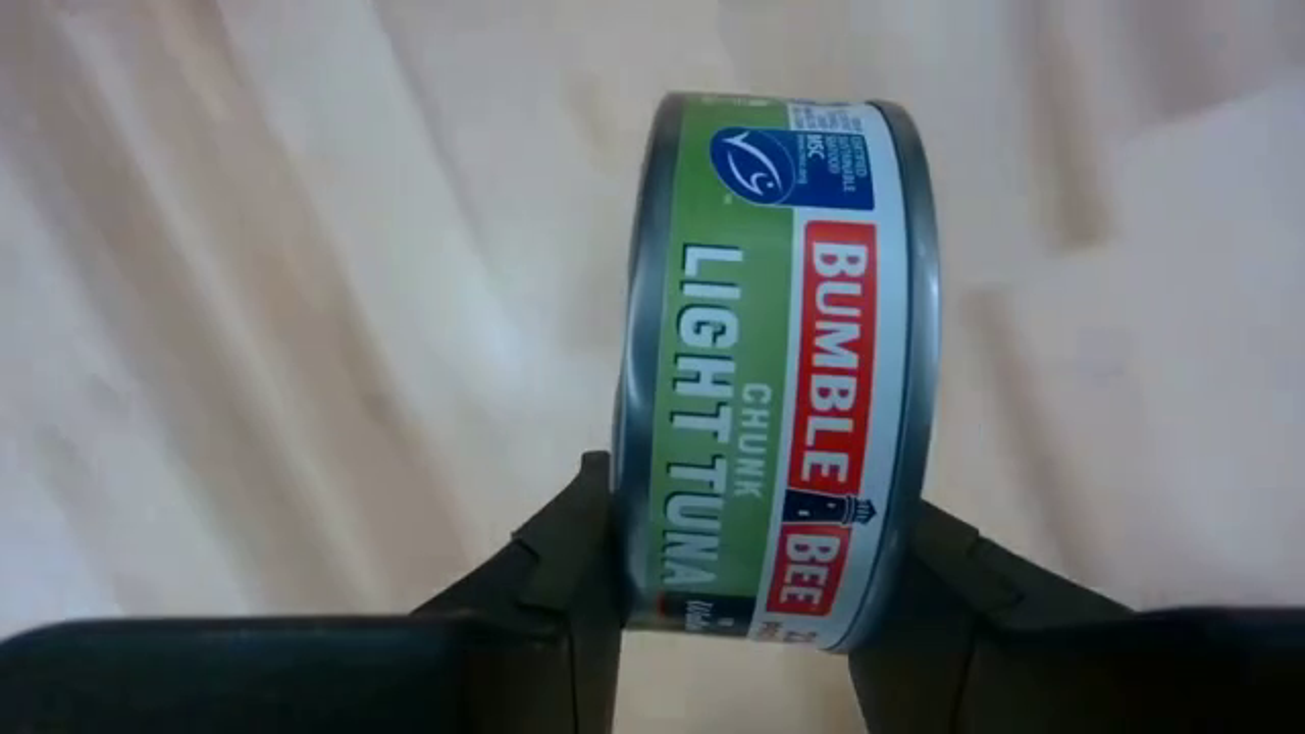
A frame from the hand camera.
**What is the length of the tuna can at its widest or tallest, whichever is longer?**
close to 6.5 centimeters

**Does the tuna can stretch wider than 1 centimeter? Write 1 for yes and 0 for no.**
1

**How far away from the viewer does the tuna can sit?**
6.6 centimeters from the camera.

